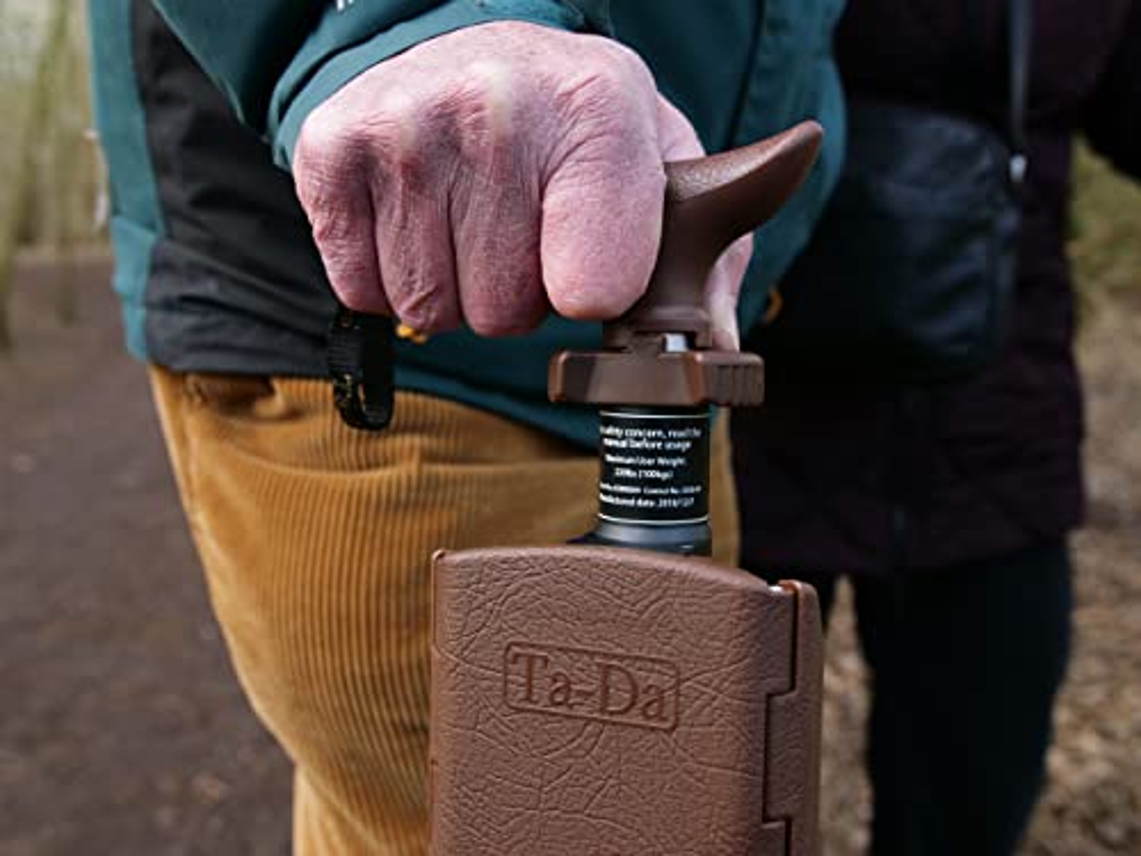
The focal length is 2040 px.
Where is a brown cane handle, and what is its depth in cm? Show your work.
Pixel: (683, 281)
Opposite edges: (624, 402), (806, 122)
Size in pixels = sqrt((806 - 624)^2 + (402 - 122)^2) = 334 px
Real size: about 7.8 cm
Depth = focal length * real size / size in pixels = 2040 * 7.8 / 334 = 47.6 cm
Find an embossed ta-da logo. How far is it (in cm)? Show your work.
Pixel: (592, 685)
Opposite edges: (505, 672), (676, 697)
Size in pixels = sqrt((676 - 505)^2 + (697 - 672)^2) = 173 px
Real size: about 4.0 cm
Depth = focal length * real size / size in pixels = 2040 * 4.0 / 173 = 47.2 cm
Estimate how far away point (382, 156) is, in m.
0.459
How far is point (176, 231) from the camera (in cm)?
61.7
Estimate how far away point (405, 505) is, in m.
0.590
